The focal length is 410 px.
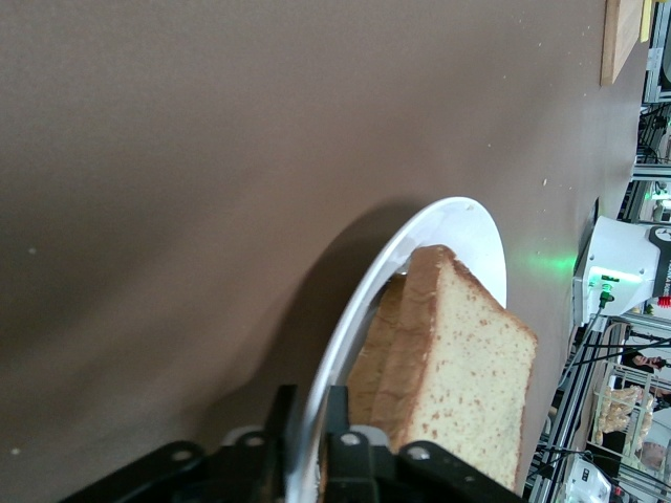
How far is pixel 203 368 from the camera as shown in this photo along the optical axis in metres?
0.132

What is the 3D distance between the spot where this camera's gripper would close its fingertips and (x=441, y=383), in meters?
0.057

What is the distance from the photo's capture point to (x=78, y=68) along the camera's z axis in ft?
0.311

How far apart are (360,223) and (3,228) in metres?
0.128

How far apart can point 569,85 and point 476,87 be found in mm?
272

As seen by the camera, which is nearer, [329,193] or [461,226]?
[329,193]

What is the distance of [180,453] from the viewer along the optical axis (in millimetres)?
109

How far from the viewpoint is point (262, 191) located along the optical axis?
141 millimetres

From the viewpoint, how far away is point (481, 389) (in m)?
0.202

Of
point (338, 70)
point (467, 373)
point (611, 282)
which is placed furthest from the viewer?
point (611, 282)

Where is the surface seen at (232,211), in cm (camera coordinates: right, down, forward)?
(-3.5, -1.5, 13.3)

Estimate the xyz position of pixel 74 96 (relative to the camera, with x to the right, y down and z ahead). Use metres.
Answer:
(-0.062, -0.038, 0.095)

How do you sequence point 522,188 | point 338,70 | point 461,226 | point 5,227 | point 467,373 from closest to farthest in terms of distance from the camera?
point 5,227, point 338,70, point 467,373, point 461,226, point 522,188

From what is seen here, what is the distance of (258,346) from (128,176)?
7.3cm

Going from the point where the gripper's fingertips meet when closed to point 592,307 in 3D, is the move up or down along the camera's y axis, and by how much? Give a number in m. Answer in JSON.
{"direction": "down", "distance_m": 0.030}

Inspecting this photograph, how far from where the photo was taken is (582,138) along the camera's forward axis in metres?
0.550

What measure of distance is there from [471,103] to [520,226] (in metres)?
0.166

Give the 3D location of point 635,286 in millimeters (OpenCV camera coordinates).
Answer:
(478, 49, 648)

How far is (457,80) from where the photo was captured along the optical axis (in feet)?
0.797

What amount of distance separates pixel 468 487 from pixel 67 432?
101 mm

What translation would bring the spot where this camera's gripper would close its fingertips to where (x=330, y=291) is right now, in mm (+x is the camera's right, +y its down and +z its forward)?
(7, -47, 12)

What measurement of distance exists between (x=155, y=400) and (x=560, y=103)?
1.573 feet

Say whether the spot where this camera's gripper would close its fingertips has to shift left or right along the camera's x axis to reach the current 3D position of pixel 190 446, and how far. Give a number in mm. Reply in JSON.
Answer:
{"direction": "left", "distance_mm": 31}

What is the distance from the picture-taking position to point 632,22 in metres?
0.630

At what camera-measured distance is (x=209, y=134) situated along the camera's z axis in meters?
0.123

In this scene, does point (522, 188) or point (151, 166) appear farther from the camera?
point (522, 188)

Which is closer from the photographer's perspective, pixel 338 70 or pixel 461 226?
pixel 338 70
